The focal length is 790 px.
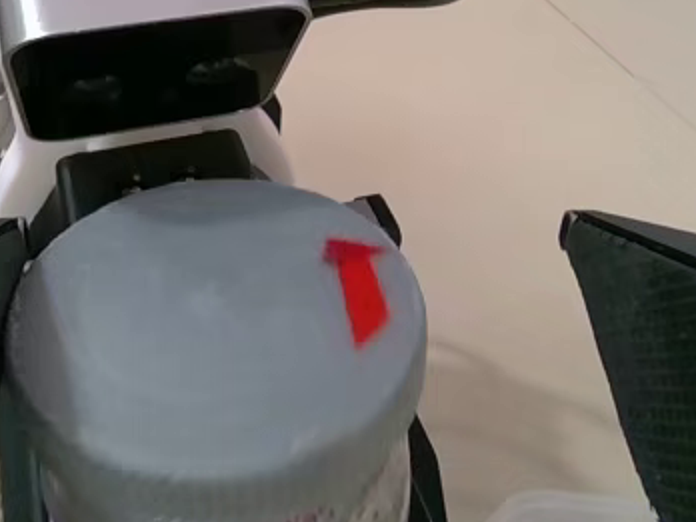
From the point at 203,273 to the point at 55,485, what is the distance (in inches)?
1.08

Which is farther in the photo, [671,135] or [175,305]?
[671,135]

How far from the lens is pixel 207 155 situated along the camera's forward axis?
12.8 cm

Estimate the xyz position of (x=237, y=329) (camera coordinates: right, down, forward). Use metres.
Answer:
(-0.012, 0.007, 0.084)

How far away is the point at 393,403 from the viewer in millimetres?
80

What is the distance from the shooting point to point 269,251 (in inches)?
3.63

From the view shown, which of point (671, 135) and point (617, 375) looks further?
point (671, 135)

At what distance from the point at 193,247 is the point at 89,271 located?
0.041 feet

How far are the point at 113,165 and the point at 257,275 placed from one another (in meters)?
0.048

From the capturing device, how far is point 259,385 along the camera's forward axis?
7.9cm

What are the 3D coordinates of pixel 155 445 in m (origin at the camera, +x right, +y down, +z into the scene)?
(-0.018, 0.017, 0.074)

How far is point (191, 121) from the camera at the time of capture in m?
0.120

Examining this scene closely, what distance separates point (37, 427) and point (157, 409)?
0.55 inches

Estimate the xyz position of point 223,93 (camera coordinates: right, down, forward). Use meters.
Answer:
(-0.019, -0.025, 0.114)

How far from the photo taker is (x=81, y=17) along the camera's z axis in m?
0.088

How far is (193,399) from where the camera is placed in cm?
7.8

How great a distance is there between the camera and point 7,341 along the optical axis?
0.288ft

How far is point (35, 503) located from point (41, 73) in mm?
56

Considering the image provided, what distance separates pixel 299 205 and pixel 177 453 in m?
0.037

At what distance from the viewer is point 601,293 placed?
98 mm

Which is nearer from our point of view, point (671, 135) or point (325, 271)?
point (325, 271)
